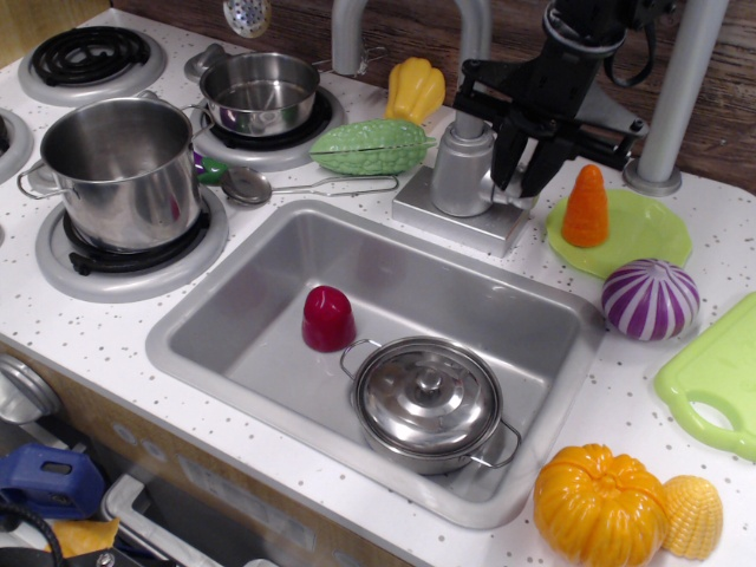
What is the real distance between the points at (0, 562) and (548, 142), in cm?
32.2
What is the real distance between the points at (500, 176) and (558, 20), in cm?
10.3
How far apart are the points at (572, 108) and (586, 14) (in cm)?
5.4
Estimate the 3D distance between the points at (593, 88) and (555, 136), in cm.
3.4
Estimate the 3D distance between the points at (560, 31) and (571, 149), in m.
0.070
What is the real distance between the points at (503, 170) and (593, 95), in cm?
6.5
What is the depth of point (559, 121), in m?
0.406
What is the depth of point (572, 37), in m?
0.345
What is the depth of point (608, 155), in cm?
39.8
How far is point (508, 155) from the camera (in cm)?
41.2
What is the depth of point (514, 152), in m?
0.409
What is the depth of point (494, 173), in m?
0.430
